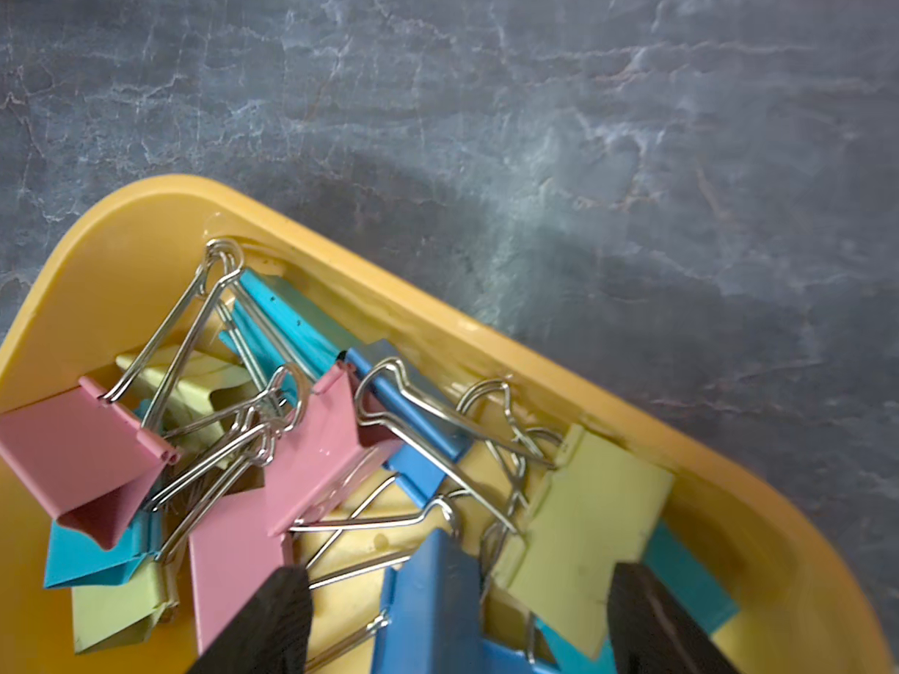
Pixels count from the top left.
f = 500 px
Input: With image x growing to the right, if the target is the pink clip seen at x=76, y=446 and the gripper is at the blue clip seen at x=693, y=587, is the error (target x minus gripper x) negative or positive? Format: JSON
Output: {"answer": "negative"}
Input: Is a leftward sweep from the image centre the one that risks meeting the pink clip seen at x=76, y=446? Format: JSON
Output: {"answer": "yes"}
